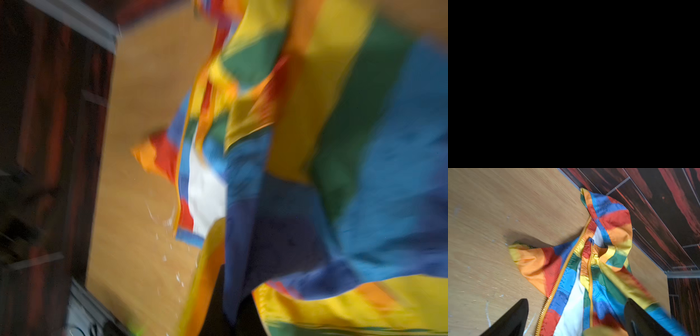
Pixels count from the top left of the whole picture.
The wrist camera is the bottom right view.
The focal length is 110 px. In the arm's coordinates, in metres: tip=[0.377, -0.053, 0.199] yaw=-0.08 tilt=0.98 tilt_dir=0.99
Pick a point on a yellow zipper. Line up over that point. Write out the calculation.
Yellow zipper: at (560, 275)
Spot straight below the gripper: (524, 294)
Error right in the image: about 0.074 m
Error up in the image: about 0.040 m
Image right, in the arm's axes = (cos(yaw), sin(yaw)) = (cos(-0.08), sin(-0.08)) = (0.997, -0.080)
Image up, in the arm's axes = (-sin(yaw), cos(yaw)) = (0.080, 0.997)
Move = error right * image right + error up * image up = 0.074 * (0.997, -0.080) + 0.040 * (0.080, 0.997) = (0.077, 0.034) m
Goal = tip + move = (0.377, -0.053) + (0.077, 0.034) = (0.454, -0.019) m
Distance to move = sqrt(0.077^2 + 0.034^2) = 0.084 m
Lined up already (within 0.02 m)? 0.084 >= 0.02, so no
